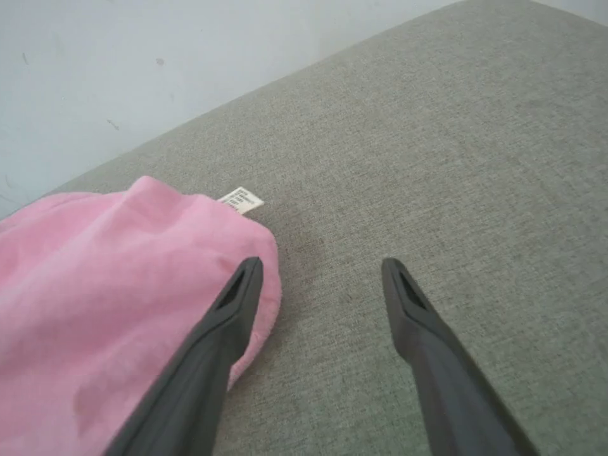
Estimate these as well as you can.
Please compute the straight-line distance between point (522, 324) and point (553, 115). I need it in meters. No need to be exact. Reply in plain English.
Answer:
The distance from point (522, 324) to point (553, 115) is 0.14 meters.
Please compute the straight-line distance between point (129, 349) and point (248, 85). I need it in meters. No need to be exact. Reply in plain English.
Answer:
The distance from point (129, 349) to point (248, 85) is 0.45 meters.
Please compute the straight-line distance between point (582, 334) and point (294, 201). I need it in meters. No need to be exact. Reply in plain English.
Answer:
The distance from point (582, 334) to point (294, 201) is 0.16 meters.
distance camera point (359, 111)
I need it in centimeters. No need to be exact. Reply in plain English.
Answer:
The range from the camera to point (359, 111) is 25 centimeters.
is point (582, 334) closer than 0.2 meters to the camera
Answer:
Yes.
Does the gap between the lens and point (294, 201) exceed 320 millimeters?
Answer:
No.
